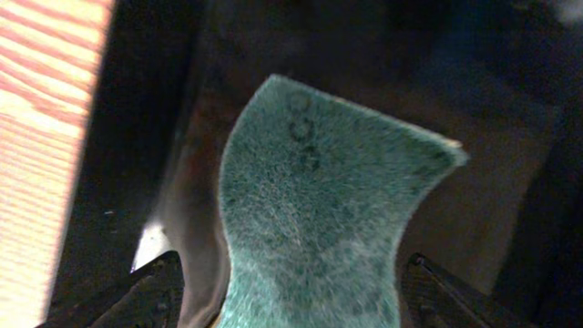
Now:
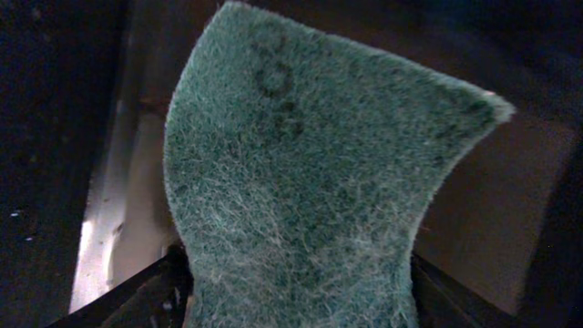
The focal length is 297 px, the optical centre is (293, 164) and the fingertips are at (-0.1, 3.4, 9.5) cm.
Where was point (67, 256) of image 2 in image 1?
[133, 246]
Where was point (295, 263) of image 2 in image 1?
[309, 258]
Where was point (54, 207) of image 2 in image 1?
[129, 210]
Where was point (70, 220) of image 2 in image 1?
[138, 220]
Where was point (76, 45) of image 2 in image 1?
[154, 90]
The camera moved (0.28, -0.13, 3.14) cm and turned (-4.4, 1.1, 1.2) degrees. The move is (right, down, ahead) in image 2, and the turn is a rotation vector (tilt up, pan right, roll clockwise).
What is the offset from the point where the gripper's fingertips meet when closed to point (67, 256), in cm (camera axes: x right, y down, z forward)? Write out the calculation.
Match in image 1: (133, 246)
Lens distortion: small
With the camera's turn undone = (133, 246) rotated by (4.4, -1.1, -1.2) degrees = (130, 226)
Disparity in x = 130 - 67 = 63 px
Pixels from centre = 130 - 293 = -163 px
Depth = (focal length · move right - pixels from centre · move ahead) / disparity = (297 · 0.28 - (-163) · 3.14) / 63 = (83.16 - (-511.82)) / 63 = 594.98 / 63 = 9.4 cm
Right of the camera = (x - centre x) · depth / focal length = (67 - 293) · 9.4 / 297 = -7.2 cm
Down from the camera = (y - centre y) · depth / focal length = (256 - 164) · 9.4 / 297 = 2.9 cm
Offset = (right, down, depth) - fingertips = (-7.2, 2.9, 9.4) - (-0.1, 3.4, 9.5) = (-7.1, -0.5, -0.1) cm
Would the fingertips close on that exact spot? no
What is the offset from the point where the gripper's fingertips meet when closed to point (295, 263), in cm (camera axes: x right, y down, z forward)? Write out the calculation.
Match in image 1: (309, 258)
Lens distortion: small
With the camera's turn undone = (309, 258) rotated by (4.4, -1.1, -1.2) degrees = (305, 233)
Disparity in y = 233 - 263 = -30 px
Pixels from centre = 233 - 164 = 69 px
Depth = (focal length · move down - pixels from centre · move ahead) / disparity = (297 · (-0.13) - 69 · 3.14) / (-30) = (-38.61 - 216.66) / (-30) = -255.27 / (-30) = 8.5 cm
Right of the camera = (x - centre x) · depth / focal length = (295 - 293) · 8.5 / 297 = 0.1 cm
Down from the camera = (y - centre y) · depth / focal length = (263 - 164) · 8.5 / 297 = 2.8 cm
Offset = (right, down, depth) - fingertips = (0.1, 2.8, 8.5) - (-0.1, 3.4, 9.5) = (0.2, -0.6, -1.0) cm
Would the fingertips close on that exact spot? yes
